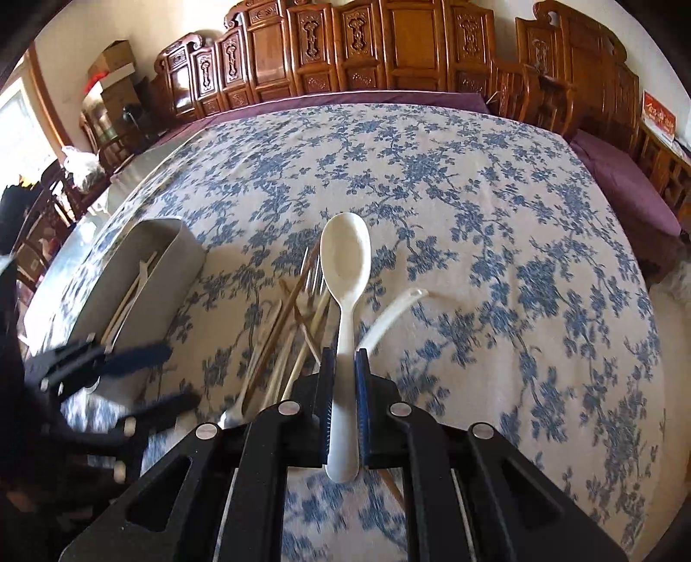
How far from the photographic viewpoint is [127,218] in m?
0.404

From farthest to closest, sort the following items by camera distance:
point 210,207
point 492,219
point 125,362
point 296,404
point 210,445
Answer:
point 210,207 → point 492,219 → point 125,362 → point 296,404 → point 210,445

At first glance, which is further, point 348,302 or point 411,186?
point 411,186

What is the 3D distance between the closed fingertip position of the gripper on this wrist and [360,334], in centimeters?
7.1

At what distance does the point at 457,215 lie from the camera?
0.836ft

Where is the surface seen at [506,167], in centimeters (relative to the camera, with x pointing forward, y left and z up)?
(30.0, -23.4, 17.9)

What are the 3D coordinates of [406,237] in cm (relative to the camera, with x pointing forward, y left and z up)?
(24.7, -5.9, 5.2)

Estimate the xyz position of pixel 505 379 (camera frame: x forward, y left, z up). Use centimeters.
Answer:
(16.0, -11.7, -6.4)

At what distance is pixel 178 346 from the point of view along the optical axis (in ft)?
0.709

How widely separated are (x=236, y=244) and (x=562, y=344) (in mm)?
338

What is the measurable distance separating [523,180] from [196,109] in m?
1.786

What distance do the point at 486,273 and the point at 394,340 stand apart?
10.4cm

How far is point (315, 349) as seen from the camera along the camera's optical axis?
7.78 inches

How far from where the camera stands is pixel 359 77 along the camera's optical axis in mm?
898

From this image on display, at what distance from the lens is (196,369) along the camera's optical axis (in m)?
0.201

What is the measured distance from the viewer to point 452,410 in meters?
0.157

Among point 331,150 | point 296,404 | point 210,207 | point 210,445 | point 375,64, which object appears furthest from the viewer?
point 375,64

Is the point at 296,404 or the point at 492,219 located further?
the point at 492,219

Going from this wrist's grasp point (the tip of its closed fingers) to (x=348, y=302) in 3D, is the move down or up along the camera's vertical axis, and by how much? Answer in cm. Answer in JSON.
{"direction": "up", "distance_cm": 3.0}

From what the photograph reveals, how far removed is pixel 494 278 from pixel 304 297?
16.8 centimetres

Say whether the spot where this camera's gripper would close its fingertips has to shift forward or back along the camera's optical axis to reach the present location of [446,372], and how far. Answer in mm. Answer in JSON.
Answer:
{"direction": "forward", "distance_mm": 44}

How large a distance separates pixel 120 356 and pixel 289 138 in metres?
0.443

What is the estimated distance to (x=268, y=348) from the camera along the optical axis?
8.03 inches

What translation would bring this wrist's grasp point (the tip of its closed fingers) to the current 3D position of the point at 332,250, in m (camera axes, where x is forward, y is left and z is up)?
(0.036, 0.008, 0.062)

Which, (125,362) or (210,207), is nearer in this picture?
(125,362)

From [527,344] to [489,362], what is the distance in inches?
1.52

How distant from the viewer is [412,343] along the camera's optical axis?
0.189 m
